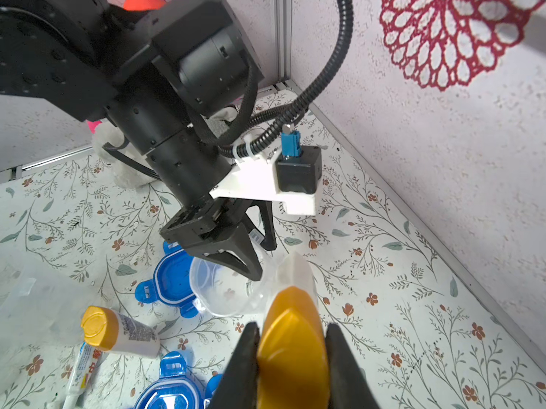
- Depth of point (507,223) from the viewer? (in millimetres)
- From where the picture was taken, point (507,223) is about 316mm away.
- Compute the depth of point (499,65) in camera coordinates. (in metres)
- The z-distance from the camera to point (499,65) is 0.258m.
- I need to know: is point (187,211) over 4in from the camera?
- Yes
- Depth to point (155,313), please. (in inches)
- Point (155,313) lies at roughly 14.8in from the camera.
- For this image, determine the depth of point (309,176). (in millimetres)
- Point (309,176) is at a depth of 179mm.
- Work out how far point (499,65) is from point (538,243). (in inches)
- Taking depth into account, point (499,65) and point (538,243) are 8.4in apart.
